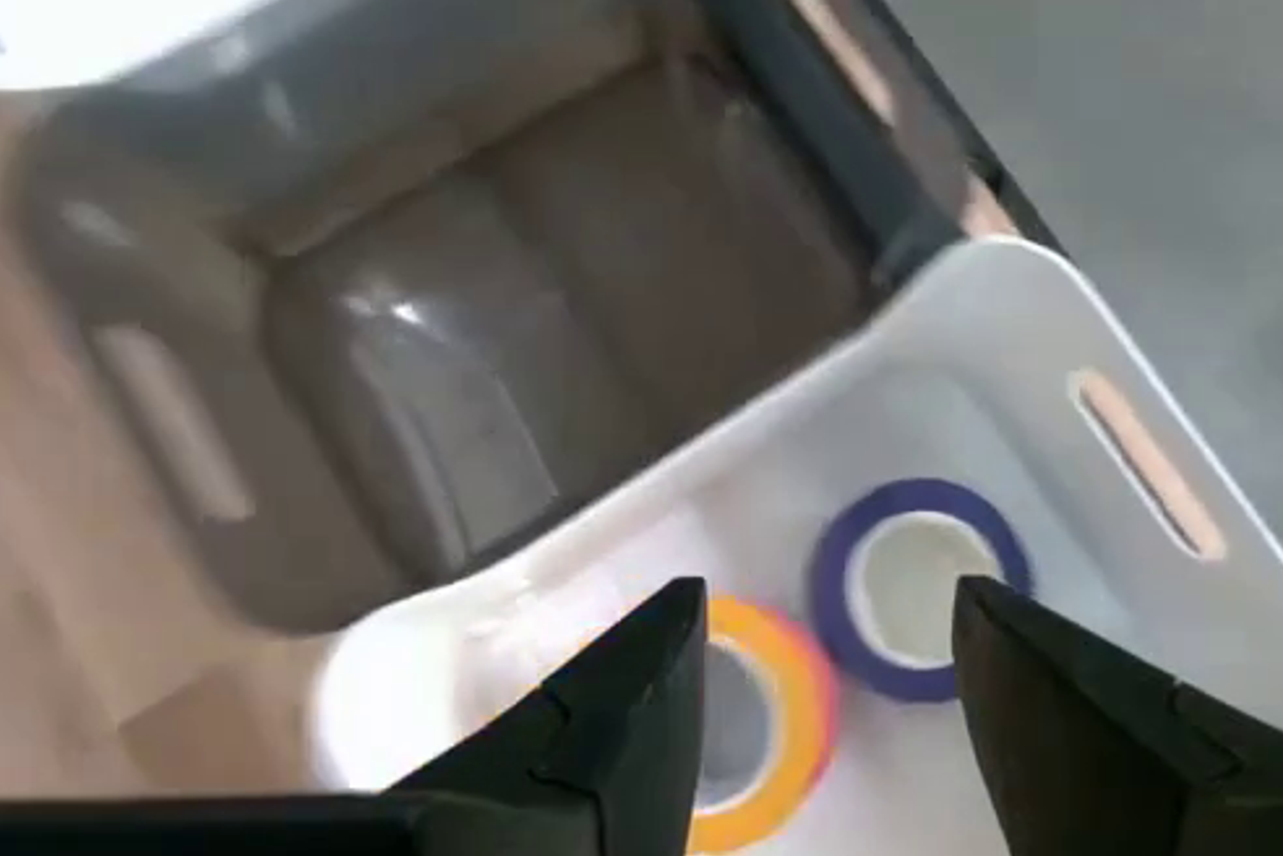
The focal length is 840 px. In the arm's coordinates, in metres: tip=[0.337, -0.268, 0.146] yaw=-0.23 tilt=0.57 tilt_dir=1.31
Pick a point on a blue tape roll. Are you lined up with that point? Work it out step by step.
Blue tape roll: at (914, 583)
Where the gripper would land: (799, 629)
Gap right in the image ≈ 0.034 m
Gap up in the image ≈ 0.013 m
Image right, in the arm's axes = (cos(yaw), sin(yaw)) = (cos(-0.23), sin(-0.23)) = (0.974, -0.228)
Image up, in the arm's axes = (-sin(yaw), cos(yaw)) = (0.228, 0.974)
Move = gap right × image right + gap up × image up = 0.034 × (0.974, -0.228) + 0.013 × (0.228, 0.974) = (0.036, 0.005) m
New position = tip + move = (0.337, -0.268) + (0.036, 0.005) = (0.373, -0.263) m
Length of the move = √(0.036² + 0.005²) = 0.036 m
Lined up (within 0.02 m)? 0.036 ≥ 0.02, so no
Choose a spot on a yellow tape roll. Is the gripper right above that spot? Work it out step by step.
Yellow tape roll: at (762, 711)
Where the gripper would land: (799, 629)
Gap right in the image ≈ -0.009 m
Gap up in the image ≈ -0.020 m
Image right, in the arm's axes = (cos(yaw), sin(yaw)) = (cos(-0.23), sin(-0.23)) = (0.974, -0.228)
Image up, in the arm's axes = (-sin(yaw), cos(yaw)) = (0.228, 0.974)
Move = gap right × image right + gap up × image up = -0.009 × (0.974, -0.228) + (-0.020) × (0.228, 0.974) = (-0.013, -0.017) m
New position = tip + move = (0.337, -0.268) + (-0.013, -0.017) = (0.324, -0.285) m
Length of the move = √((-0.013)² + (-0.017)²) = 0.021 m
Lined up (within 0.02 m)? 0.021 ≥ 0.02, so no
